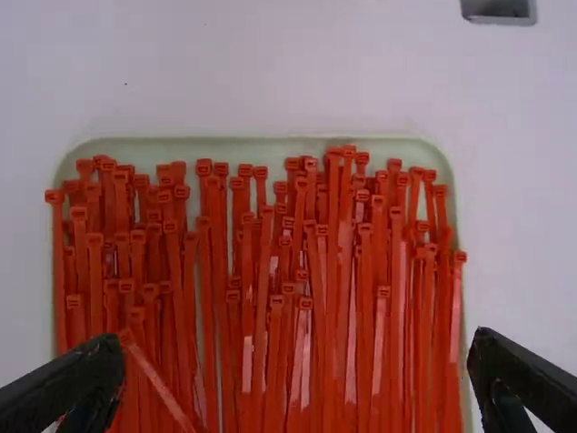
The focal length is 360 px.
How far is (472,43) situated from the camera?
275mm

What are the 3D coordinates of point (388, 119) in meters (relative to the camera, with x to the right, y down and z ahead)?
(0.073, -0.071, 0.259)

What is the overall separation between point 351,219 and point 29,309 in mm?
207

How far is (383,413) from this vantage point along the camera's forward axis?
0.230 meters

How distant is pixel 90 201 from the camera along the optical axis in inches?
8.51

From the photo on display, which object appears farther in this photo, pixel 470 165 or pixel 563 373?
pixel 470 165

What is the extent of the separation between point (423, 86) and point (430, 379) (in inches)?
8.32

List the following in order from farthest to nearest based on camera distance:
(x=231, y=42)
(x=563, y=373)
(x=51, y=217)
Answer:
1. (x=231, y=42)
2. (x=51, y=217)
3. (x=563, y=373)

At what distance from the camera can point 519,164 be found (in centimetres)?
26.8

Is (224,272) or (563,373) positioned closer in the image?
(563,373)

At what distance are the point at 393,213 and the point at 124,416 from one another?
0.692 ft

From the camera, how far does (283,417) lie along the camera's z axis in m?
0.221

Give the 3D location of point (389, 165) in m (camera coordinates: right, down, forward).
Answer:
(0.071, -0.036, 0.250)

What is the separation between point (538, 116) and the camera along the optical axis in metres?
0.275

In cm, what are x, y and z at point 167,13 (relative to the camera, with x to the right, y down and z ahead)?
(-8.4, -14.1, 24.8)

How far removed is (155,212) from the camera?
0.732 ft

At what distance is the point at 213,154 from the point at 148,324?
0.115 meters

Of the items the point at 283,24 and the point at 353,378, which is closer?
the point at 353,378

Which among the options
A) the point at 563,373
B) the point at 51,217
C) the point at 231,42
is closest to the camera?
the point at 563,373

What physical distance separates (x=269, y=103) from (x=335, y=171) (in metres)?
0.068

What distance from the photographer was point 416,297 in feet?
0.794

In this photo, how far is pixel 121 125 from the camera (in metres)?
0.236

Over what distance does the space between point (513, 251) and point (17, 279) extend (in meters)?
0.337
